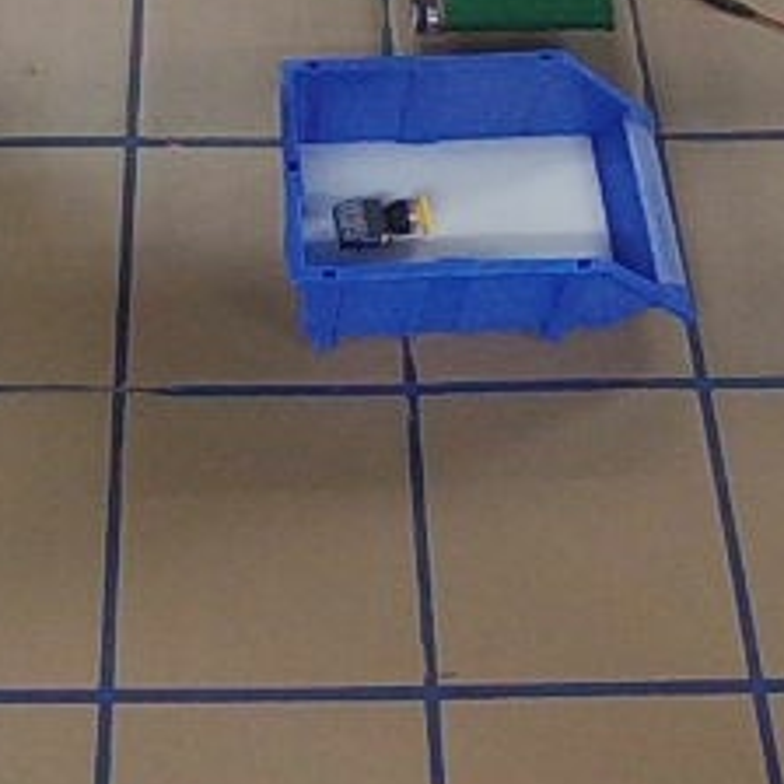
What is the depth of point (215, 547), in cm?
99.8
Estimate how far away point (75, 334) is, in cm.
108.7
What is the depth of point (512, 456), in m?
1.031
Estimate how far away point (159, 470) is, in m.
1.029
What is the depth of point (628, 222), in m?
1.077
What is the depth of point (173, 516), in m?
1.010
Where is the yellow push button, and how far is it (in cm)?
(358, 222), 107.3 cm
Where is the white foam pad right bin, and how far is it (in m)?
(495, 201), 1.098 m
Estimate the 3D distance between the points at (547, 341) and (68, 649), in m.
0.454
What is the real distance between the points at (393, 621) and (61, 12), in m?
0.647
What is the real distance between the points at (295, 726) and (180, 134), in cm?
51.7
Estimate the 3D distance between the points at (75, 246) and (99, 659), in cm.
34.7
